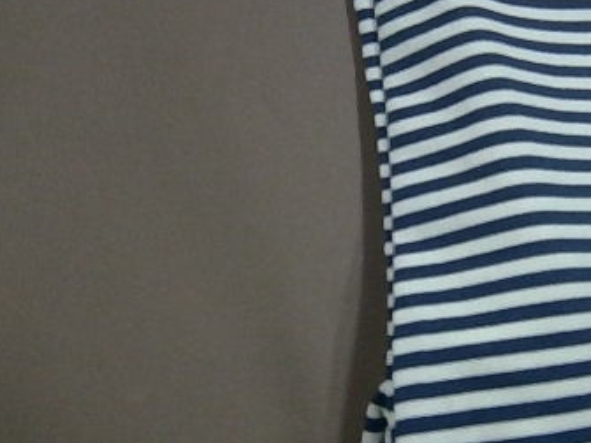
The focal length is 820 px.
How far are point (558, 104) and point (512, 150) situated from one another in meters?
0.020

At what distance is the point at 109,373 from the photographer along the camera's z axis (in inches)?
6.82

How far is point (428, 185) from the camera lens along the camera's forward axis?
18.7 cm

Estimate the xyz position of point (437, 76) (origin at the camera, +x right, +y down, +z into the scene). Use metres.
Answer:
(0.034, -0.035, 0.193)

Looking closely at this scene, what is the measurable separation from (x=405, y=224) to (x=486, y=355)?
3.5 centimetres

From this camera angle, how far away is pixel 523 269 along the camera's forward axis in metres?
0.181

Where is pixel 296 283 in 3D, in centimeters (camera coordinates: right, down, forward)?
(0.0, 1.4, 18.1)

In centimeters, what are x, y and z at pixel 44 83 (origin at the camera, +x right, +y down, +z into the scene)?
(-5.5, -3.1, 18.8)

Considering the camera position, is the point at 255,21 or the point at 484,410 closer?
the point at 484,410

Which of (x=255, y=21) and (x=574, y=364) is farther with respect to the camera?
(x=255, y=21)

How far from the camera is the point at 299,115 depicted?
0.191 meters

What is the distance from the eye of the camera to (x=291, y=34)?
0.196 meters

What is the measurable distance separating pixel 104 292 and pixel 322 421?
54 mm

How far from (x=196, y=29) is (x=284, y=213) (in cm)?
4.9

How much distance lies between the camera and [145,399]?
172mm

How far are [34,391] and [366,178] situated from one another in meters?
0.084

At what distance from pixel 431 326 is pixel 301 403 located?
3.3 centimetres

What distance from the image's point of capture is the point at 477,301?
179 mm

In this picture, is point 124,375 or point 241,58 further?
point 241,58

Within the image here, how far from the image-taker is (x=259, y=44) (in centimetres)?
19.5

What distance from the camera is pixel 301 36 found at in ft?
0.644
